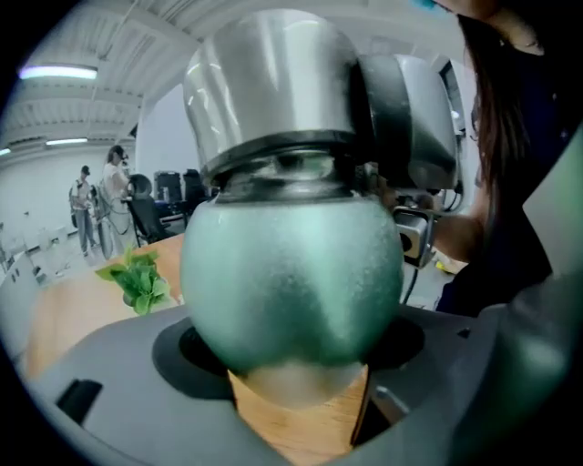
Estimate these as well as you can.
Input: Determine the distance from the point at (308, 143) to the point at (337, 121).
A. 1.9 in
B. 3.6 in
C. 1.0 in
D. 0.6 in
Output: D
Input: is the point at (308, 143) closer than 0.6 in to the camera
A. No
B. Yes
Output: A
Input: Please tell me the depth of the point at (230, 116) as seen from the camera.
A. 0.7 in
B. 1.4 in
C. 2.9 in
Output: B
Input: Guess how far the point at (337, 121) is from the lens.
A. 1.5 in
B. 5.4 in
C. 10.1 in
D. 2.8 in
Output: A
